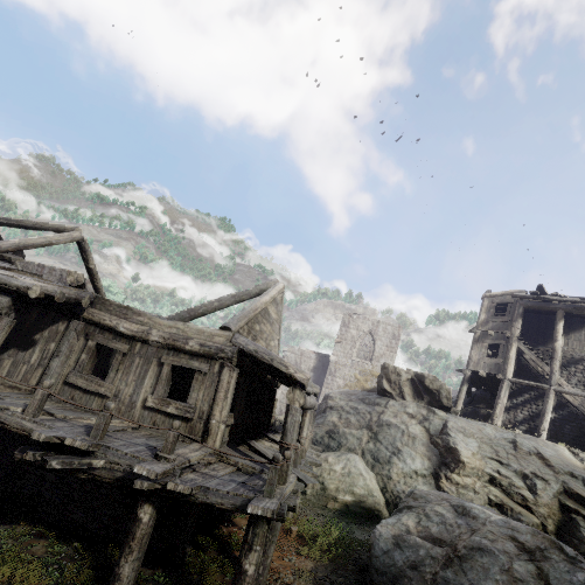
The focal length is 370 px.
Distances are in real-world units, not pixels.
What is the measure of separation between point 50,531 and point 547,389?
74.9 feet

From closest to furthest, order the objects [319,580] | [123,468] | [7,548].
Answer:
[123,468] → [7,548] → [319,580]

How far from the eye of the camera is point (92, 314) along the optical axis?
1119 cm

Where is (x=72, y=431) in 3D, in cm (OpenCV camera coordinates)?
(-447, 290, 785)

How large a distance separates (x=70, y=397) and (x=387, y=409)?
49.1 feet

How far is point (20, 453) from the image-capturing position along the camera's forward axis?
756 cm

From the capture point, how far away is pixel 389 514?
15.3 metres

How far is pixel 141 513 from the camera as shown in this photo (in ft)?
23.3

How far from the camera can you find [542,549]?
717 centimetres

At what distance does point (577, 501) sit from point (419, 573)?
35.0 ft

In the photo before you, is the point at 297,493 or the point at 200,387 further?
the point at 200,387

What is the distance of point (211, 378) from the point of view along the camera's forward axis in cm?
1017

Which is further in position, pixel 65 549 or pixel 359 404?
pixel 359 404

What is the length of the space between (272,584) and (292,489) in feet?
7.70

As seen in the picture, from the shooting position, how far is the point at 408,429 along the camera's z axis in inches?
704

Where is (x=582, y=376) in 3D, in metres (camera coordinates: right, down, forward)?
(17.35, 5.10, 20.82)

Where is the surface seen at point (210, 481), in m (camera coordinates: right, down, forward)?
(-1.64, 3.87, 7.49)

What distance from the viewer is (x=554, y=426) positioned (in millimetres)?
20503

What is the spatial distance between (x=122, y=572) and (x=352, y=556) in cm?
715

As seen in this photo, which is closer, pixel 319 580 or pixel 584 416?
pixel 319 580

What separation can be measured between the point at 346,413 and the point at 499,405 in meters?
9.01

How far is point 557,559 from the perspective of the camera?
22.3ft

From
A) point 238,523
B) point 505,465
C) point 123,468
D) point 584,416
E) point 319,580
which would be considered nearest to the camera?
point 123,468
